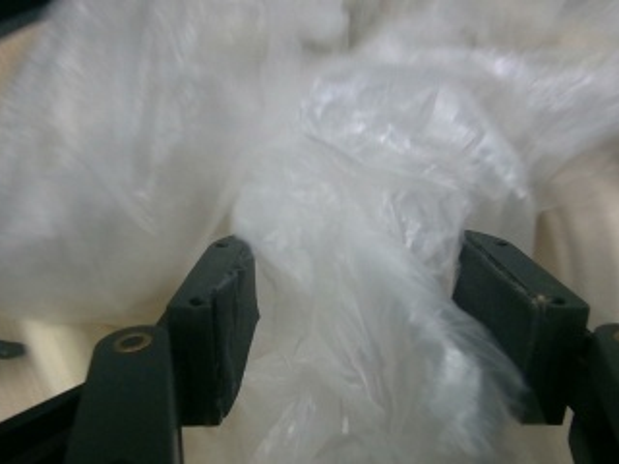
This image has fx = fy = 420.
The z-distance from the camera to the surface at column 579, row 329 is 66 millimetres.
The camera is separated from the surface at column 558, row 370 by 68 millimetres.
The surface at column 4, row 66 is at a depth of 324 millimetres.
